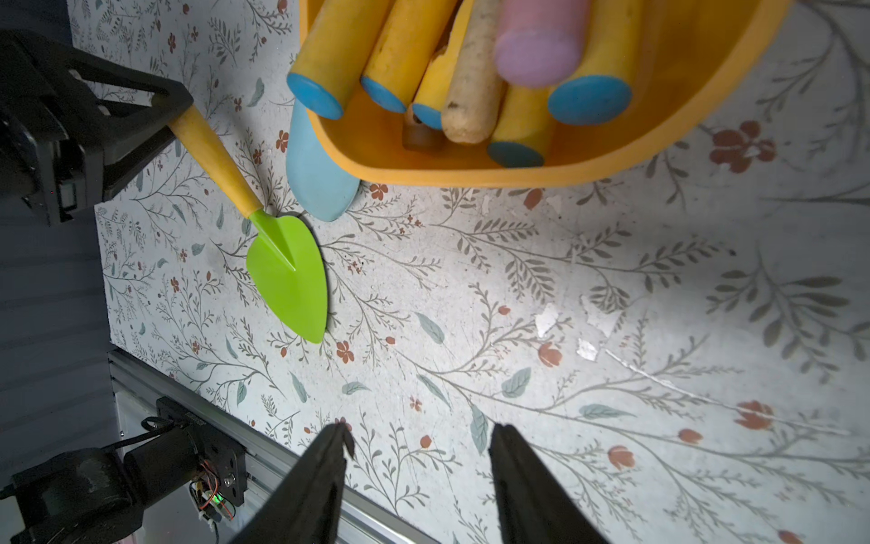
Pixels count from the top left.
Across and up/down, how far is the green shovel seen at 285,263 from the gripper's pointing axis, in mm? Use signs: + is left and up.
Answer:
+120, -29
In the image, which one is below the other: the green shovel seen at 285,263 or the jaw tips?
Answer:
the jaw tips
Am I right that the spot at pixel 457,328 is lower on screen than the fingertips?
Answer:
no
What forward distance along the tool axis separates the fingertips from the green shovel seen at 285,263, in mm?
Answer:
175
